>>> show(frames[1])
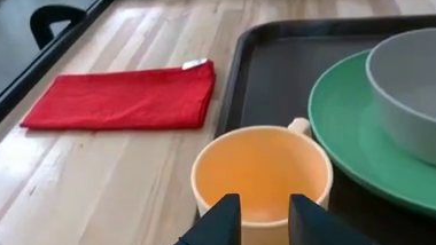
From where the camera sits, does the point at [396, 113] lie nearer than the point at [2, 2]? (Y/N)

Y.

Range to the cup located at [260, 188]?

Around 0.280 m.

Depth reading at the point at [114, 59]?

Around 0.580 m.

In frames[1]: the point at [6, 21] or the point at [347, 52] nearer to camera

The point at [347, 52].

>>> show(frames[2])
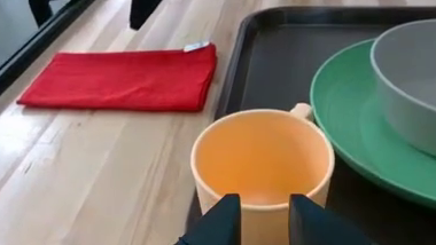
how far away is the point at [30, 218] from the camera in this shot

Around 0.320 m.

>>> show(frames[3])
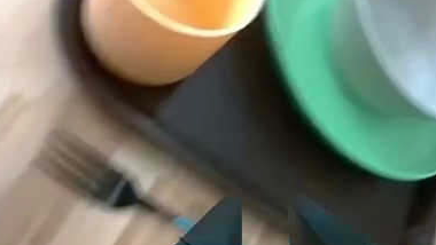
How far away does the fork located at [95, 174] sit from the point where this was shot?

Around 0.233 m.

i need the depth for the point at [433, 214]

Around 0.323 m.

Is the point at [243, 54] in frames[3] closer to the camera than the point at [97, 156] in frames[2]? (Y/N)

Y.

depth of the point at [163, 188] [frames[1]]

Around 0.353 m.

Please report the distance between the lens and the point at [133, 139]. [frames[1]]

Around 0.420 m.

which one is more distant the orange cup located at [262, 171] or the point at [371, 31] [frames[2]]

The point at [371, 31].

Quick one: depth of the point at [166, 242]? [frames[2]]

Around 0.288 m.

